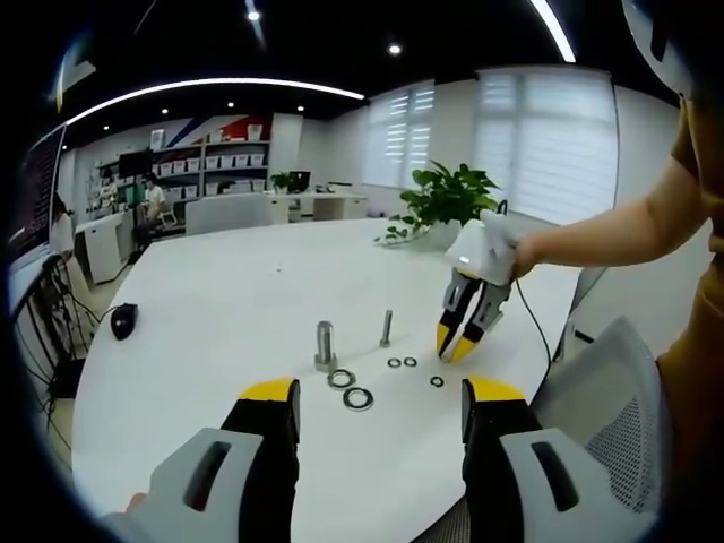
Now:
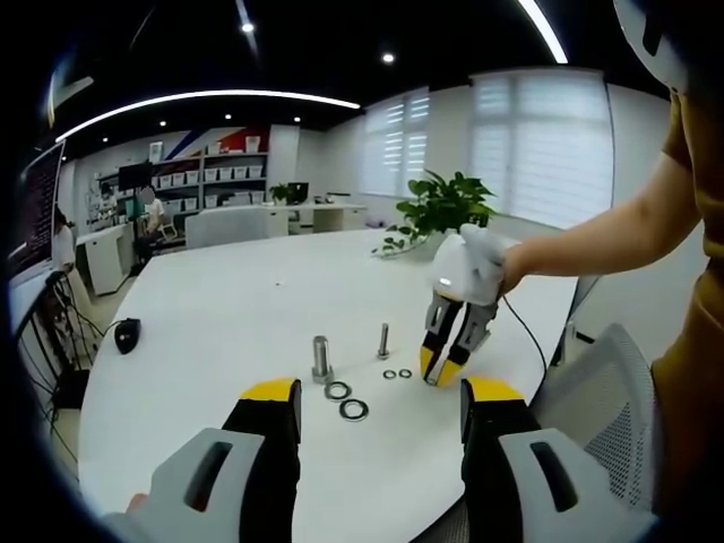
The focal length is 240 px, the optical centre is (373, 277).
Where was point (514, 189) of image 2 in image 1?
[517, 184]
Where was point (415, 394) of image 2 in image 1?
[420, 382]
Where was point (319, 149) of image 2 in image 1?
[322, 139]
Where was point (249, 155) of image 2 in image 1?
[251, 143]
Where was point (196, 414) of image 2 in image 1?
[193, 402]
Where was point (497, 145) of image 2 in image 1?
[502, 140]
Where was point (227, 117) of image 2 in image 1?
[230, 105]
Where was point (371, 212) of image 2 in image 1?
[372, 202]
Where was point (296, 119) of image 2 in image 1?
[300, 108]
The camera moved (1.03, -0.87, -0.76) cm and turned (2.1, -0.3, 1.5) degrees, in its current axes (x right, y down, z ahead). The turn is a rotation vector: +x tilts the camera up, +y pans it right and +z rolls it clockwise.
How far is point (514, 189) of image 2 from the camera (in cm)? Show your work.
In image 1: (517, 184)
Lens distortion: too large to triangulate
Estimated depth ≈ 206.5 cm
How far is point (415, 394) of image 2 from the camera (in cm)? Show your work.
In image 1: (420, 382)
Lens distortion: too large to triangulate
Estimated depth ≈ 29.1 cm
